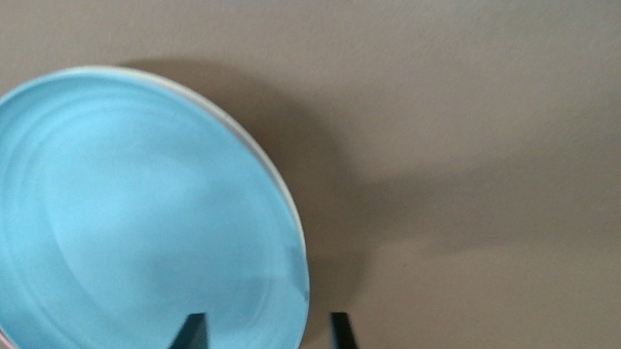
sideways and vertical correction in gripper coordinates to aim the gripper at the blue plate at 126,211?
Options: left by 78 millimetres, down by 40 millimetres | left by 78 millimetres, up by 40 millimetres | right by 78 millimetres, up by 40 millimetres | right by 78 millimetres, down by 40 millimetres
left by 78 millimetres, up by 40 millimetres
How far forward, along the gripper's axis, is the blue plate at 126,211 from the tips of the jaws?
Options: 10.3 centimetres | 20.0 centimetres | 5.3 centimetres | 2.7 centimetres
5.3 centimetres
